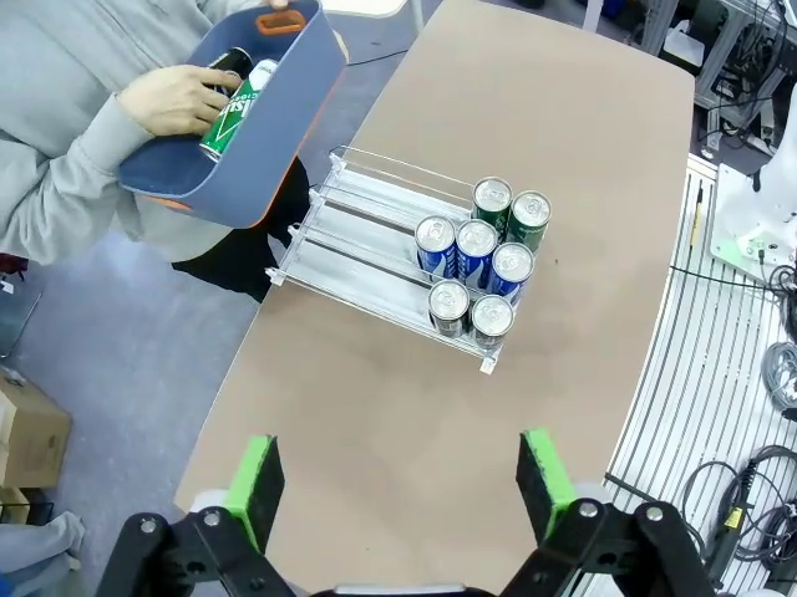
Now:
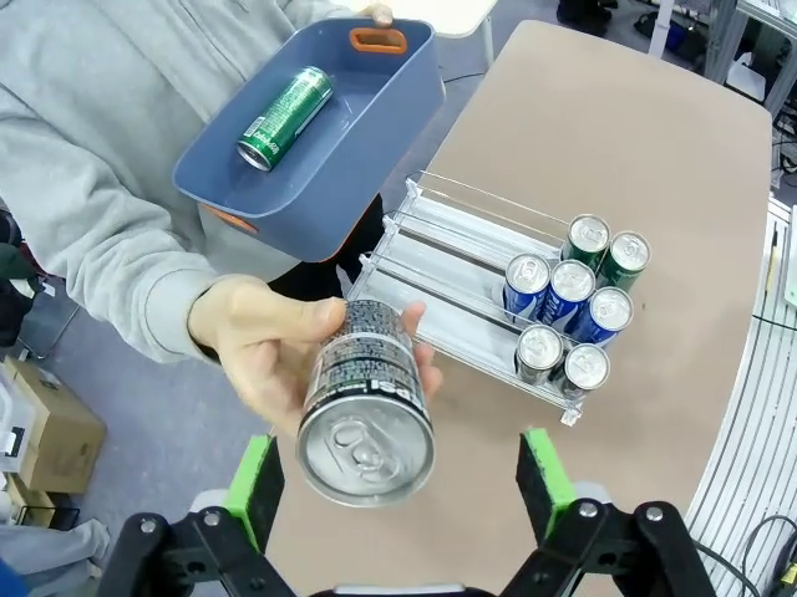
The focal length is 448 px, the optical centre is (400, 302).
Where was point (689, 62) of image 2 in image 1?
[627, 31]
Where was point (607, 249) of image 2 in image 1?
[509, 208]
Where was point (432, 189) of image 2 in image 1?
[355, 163]
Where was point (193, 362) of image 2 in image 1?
[150, 345]
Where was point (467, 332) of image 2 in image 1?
[389, 292]
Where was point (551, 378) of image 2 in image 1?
[467, 330]
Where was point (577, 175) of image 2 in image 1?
[492, 143]
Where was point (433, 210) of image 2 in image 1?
[357, 182]
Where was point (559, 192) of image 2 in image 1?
[475, 159]
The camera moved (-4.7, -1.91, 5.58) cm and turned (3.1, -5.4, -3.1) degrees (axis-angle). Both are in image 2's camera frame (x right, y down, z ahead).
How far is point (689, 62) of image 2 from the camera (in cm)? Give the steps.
Match in image 1: (627, 31)
Lens distortion: too large to triangulate
Depth ≈ 175.3 cm
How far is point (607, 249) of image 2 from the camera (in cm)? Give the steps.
Match in image 1: (509, 208)
Lens distortion: too large to triangulate
Depth ≈ 50.1 cm
